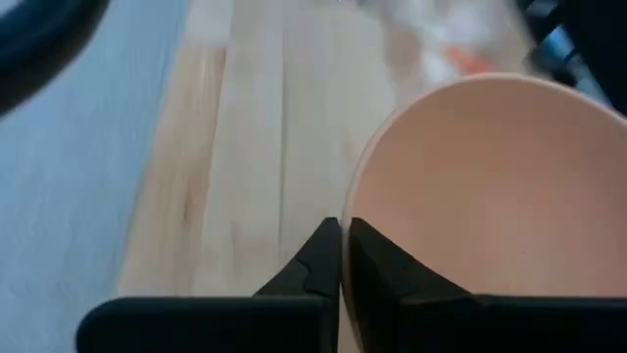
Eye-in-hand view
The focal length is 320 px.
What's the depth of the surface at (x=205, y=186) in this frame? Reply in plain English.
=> Depth: 18.8 centimeters.
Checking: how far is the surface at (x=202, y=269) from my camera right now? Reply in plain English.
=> Somewhere near 16.7 centimeters.
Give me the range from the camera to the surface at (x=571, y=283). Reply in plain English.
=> Roughly 13.3 centimeters from the viewpoint.
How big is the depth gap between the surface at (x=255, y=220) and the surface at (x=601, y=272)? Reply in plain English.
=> Around 5.4 centimeters deeper.
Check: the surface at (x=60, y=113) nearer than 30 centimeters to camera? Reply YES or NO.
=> YES
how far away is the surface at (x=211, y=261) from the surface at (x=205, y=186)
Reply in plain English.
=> Straight line: 4.5 centimeters.
